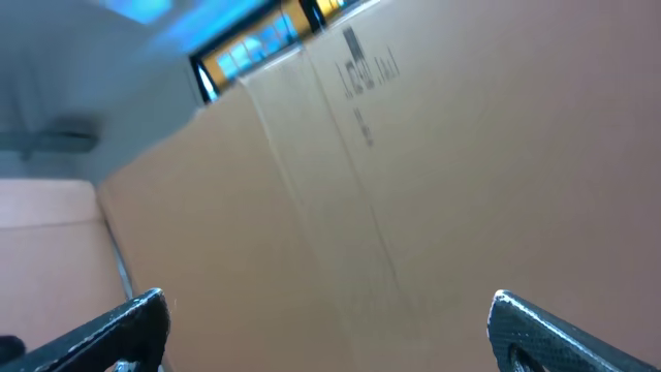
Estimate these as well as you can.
Operator: From this vantage point, how far off is the spot at pixel x=591, y=318?
Robot: 55.0cm
Operator: delta depth the spot at pixel x=71, y=323 vs the spot at pixel x=297, y=180?
Robot: 17.1cm
Operator: From where this photo was taken, how far away is the spot at pixel x=242, y=279?
Robot: 80.6cm
Operator: At what distance from the camera does the spot at pixel x=295, y=102 appear?
Robot: 70.3cm
Operator: Identify whichever of the spot at pixel x=31, y=320 and the spot at pixel x=71, y=216 lies farther from the camera.
Robot: the spot at pixel x=71, y=216
